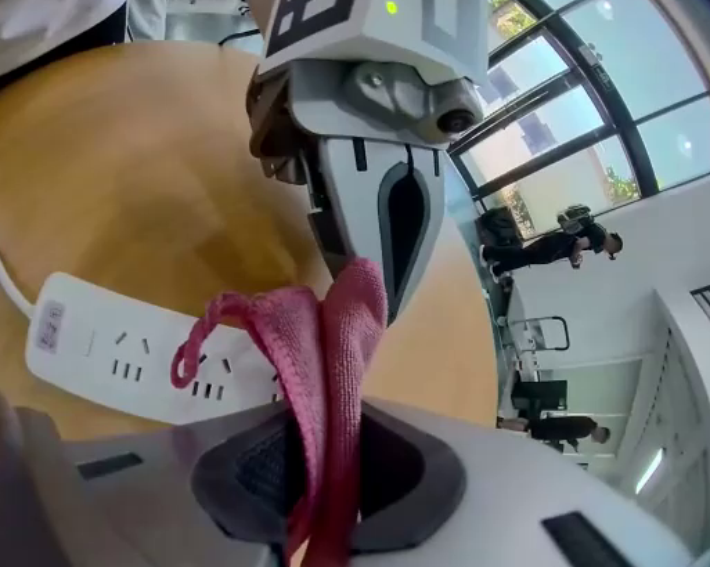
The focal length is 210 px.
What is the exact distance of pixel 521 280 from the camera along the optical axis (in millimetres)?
2775

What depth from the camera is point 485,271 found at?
2610 millimetres

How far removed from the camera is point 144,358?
90 millimetres

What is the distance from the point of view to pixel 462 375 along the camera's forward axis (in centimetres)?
28.2

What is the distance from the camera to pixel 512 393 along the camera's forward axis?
9.745 ft

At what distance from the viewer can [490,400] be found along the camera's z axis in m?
0.327

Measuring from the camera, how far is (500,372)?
2641 mm

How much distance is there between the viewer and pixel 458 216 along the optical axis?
97.40 inches

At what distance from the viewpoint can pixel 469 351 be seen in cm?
30.8
